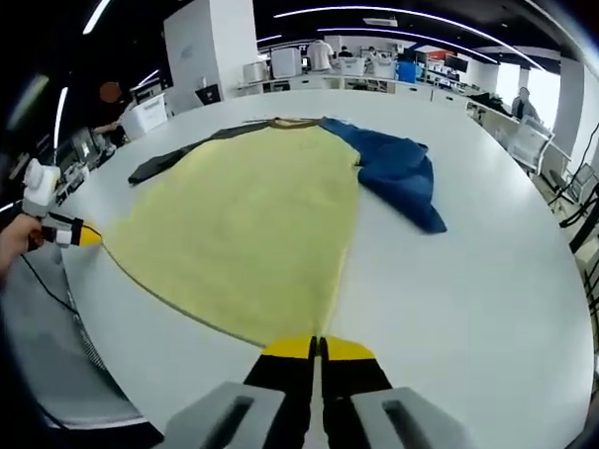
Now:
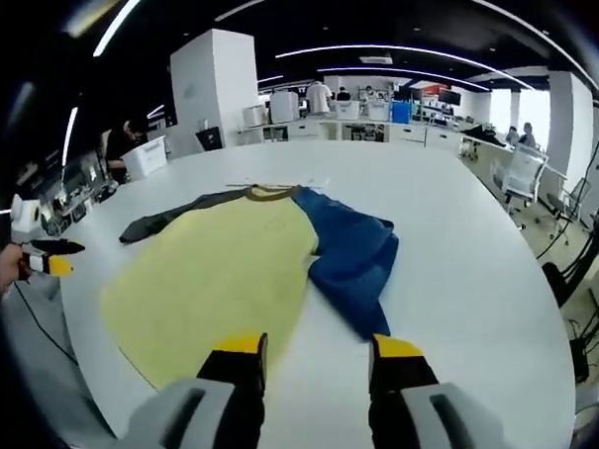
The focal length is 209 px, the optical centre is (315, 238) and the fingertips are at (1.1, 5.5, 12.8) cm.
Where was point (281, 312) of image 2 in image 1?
[338, 210]
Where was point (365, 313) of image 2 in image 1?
[424, 209]
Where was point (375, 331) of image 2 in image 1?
[435, 227]
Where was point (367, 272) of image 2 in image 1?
[416, 178]
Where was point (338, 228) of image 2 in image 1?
[376, 147]
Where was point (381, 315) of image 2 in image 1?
[436, 214]
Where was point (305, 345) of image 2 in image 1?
[371, 238]
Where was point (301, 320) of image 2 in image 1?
[359, 218]
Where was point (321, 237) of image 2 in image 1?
[361, 152]
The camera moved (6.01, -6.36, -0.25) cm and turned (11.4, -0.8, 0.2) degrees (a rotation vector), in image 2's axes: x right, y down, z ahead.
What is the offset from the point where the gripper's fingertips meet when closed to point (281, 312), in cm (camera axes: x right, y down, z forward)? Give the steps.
In image 1: (338, 210)
Lens distortion: small
With the camera's turn undone = (338, 210) rotated by (-11.4, 0.8, -0.2) degrees = (341, 252)
Shift in x = 341 - 281 = 60 px
Pixels from centre = 341 - 315 = 26 px
Depth = (focal length * move right - pixels from centre * move ahead) / shift = (209 * 6.01 - 26 * (-0.25)) / 60 = (1256.09 - (-6.5)) / 60 = 1262.59 / 60 = 21.0 cm
Right of the camera ≈ -3.6 cm
Down from the camera ≈ 7.8 cm
From the fingertips = (right, down, depth) - fingertips = (-3.6, 7.8, 21.0) - (1.1, 5.5, 12.8) = (-4.7, 2.3, 8.2) cm
Would the fingertips close on that exact spot? no
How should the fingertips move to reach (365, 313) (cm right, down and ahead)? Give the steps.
In image 1: (424, 209)
Lens distortion: too large to triangulate
Depth ≈ 18.4 cm
Right of the camera ≈ 4.8 cm
Down from the camera ≈ 7.0 cm
From the fingertips = (right, down, depth) - fingertips = (4.8, 7.0, 18.4) - (1.1, 5.5, 12.8) = (3.7, 1.5, 5.6) cm
Would the fingertips close on that exact spot? no
